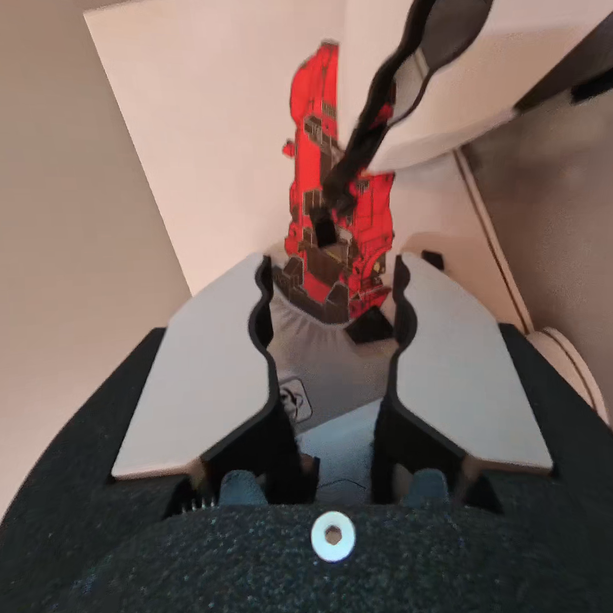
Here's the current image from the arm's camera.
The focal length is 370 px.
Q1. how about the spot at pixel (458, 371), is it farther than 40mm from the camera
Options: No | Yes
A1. Yes

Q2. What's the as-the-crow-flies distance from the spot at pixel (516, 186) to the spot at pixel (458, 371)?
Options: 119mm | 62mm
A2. 119mm

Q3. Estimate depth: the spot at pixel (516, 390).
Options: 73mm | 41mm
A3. 73mm

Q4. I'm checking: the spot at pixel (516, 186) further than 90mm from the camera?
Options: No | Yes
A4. Yes

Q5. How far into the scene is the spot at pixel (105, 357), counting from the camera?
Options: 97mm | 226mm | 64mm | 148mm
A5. 148mm

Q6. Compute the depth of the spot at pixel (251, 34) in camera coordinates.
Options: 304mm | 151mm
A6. 151mm

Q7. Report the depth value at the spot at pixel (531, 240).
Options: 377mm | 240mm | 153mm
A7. 153mm

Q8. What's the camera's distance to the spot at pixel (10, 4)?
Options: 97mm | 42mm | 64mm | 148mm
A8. 148mm

